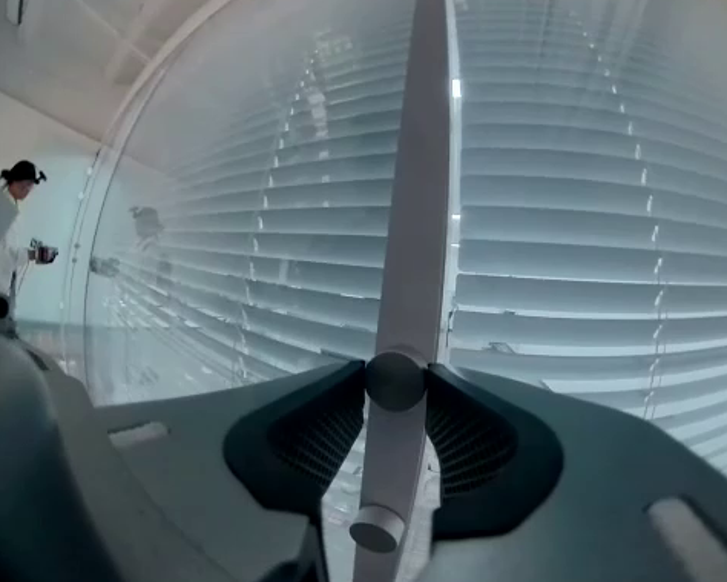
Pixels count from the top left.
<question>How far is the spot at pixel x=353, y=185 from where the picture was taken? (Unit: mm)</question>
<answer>about 177mm</answer>
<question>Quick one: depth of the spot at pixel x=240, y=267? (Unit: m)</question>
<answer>about 0.235m</answer>
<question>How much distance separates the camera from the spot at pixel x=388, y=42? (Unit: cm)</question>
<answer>about 17.1cm</answer>
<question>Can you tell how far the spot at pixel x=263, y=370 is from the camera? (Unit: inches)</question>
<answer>about 8.4in</answer>
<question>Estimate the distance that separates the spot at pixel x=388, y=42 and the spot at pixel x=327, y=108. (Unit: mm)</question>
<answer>about 109mm</answer>
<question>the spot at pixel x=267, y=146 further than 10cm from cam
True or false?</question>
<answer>true</answer>
